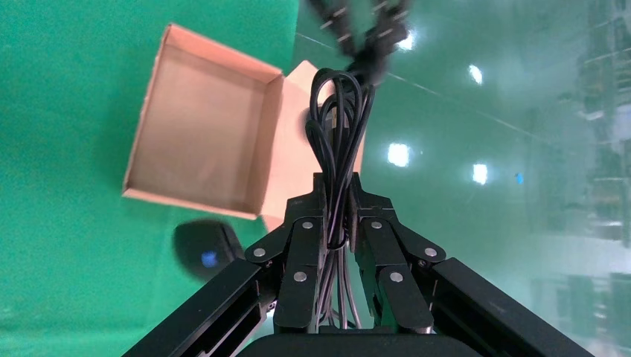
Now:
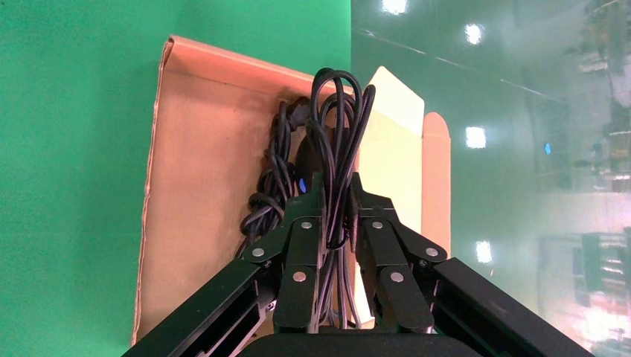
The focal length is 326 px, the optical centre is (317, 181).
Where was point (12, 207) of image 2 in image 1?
[80, 107]
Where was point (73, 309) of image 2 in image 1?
[102, 168]
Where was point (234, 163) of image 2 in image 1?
[206, 109]
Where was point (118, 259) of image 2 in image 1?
[130, 148]
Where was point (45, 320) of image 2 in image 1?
[88, 170]
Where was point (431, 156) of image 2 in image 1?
hidden
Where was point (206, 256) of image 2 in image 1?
[181, 159]
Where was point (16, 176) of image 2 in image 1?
[84, 92]
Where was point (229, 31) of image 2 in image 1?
[213, 32]
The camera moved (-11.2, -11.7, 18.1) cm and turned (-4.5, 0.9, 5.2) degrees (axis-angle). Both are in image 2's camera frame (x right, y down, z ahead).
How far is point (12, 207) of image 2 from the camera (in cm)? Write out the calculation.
Match in image 1: (80, 107)
Lens distortion: small
Corrected for the turn = (80, 107) rotated by (4.5, -0.9, -5.2) degrees = (60, 101)
Shift in y = 101 - 207 = -106 px
Pixels from centre = 101 - 181 = -80 px
Depth = (focal length * move down - pixels from centre * move ahead) / shift = (326 * (-11.7) - (-80) * 18.1) / (-106) = (-3814.2 - (-1448)) / (-106) = -2366.2 / (-106) = 22.3 cm
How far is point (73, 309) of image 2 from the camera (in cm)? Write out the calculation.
Match in image 1: (102, 168)
Lens distortion: small
Corrected for the turn = (102, 168) rotated by (4.5, -0.9, -5.2) degrees = (92, 162)
Shift in y = 162 - 309 = -147 px
Pixels from centre = 162 - 181 = -19 px
Depth = (focal length * move down - pixels from centre * move ahead) / shift = (326 * (-11.7) - (-19) * 18.1) / (-147) = (-3814.2 - (-343.9)) / (-147) = -3470.3 / (-147) = 23.6 cm
